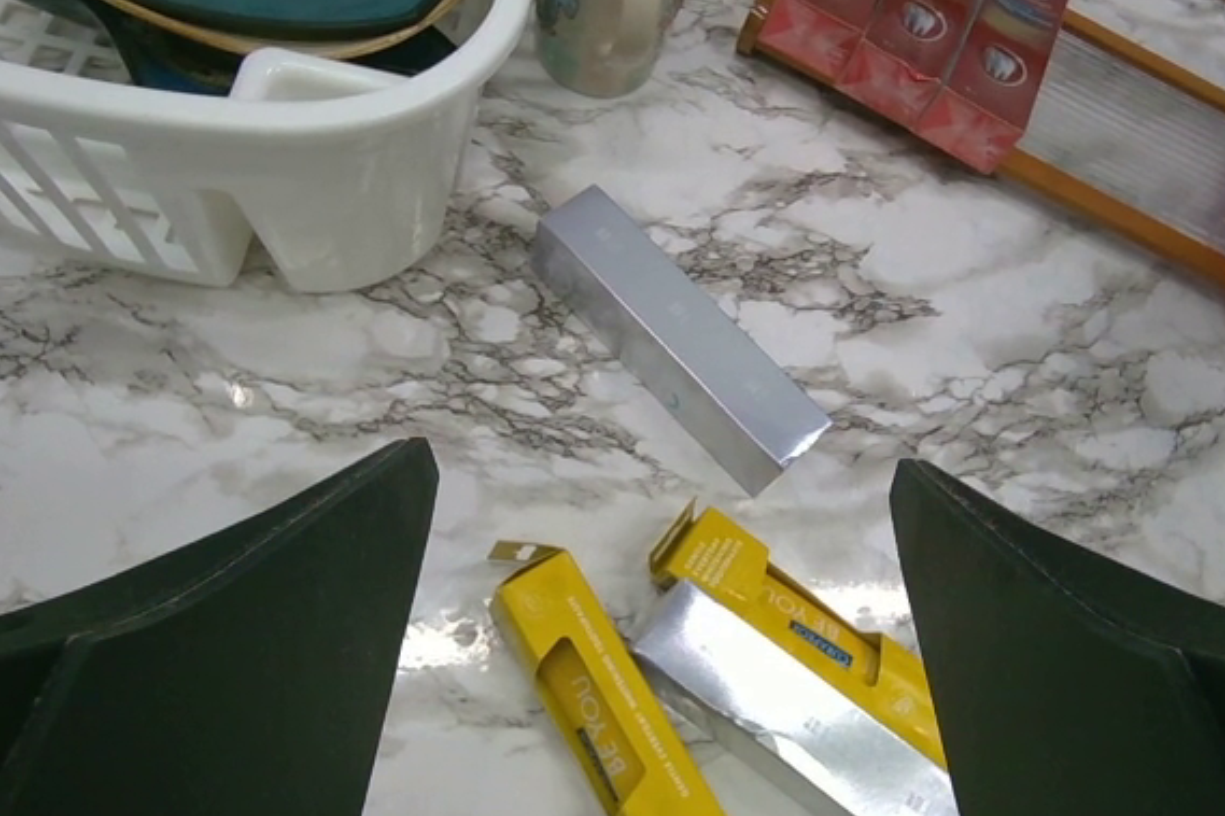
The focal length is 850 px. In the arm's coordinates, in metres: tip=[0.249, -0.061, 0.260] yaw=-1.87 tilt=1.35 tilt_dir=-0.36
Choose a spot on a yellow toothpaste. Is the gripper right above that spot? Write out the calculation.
Yellow toothpaste: pixel (707, 550)
Spot straight below the gripper: (541, 653)
Error right in the image ≈ 0.068 m
Error up in the image ≈ 0.046 m
Image right, in the arm's axes = (cos(yaw), sin(yaw)) = (cos(-1.87), sin(-1.87)) = (-0.295, -0.956)
Image up, in the arm's axes = (-sin(yaw), cos(yaw)) = (0.956, -0.295)
Move = error right * image right + error up * image up = 0.068 * (-0.295, -0.956) + 0.046 * (0.956, -0.295) = (0.024, -0.079) m
Target = tip + move = (0.249, -0.061) + (0.024, -0.079) = (0.273, -0.140) m
Length of the move = sqrt(0.024^2 + (-0.079)^2) = 0.083 m
Lined up (within 0.02 m)? 0.083 >= 0.02, so no
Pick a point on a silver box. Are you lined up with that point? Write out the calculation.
Silver box: pixel (720, 384)
Spot straight below the gripper: (541, 653)
Error right in the image ≈ 0.073 m
Error up in the image ≈ 0.122 m
Image right, in the arm's axes = (cos(yaw), sin(yaw)) = (cos(-1.87), sin(-1.87)) = (-0.295, -0.956)
Image up, in the arm's axes = (-sin(yaw), cos(yaw)) = (0.956, -0.295)
Move = error right * image right + error up * image up = 0.073 * (-0.295, -0.956) + 0.122 * (0.956, -0.295) = (0.095, -0.106) m
Target = tip + move = (0.249, -0.061) + (0.095, -0.106) = (0.344, -0.167) m
Length of the move = sqrt(0.095^2 + (-0.106)^2) = 0.142 m
Lined up (within 0.02 m)? 0.142 >= 0.02, so no
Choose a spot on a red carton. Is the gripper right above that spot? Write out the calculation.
Red carton: pixel (978, 113)
Spot straight below the gripper: (541, 653)
Error right in the image ≈ 0.229 m
Error up in the image ≈ 0.307 m
Image right, in the arm's axes = (cos(yaw), sin(yaw)) = (cos(-1.87), sin(-1.87)) = (-0.295, -0.956)
Image up, in the arm's axes = (-sin(yaw), cos(yaw)) = (0.956, -0.295)
Move = error right * image right + error up * image up = 0.229 * (-0.295, -0.956) + 0.307 * (0.956, -0.295) = (0.226, -0.309) m
Target = tip + move = (0.249, -0.061) + (0.226, -0.309) = (0.475, -0.370) m
Length of the move = sqrt(0.226^2 + (-0.309)^2) = 0.383 m
Lined up (within 0.02 m)? 0.383 >= 0.02, so no
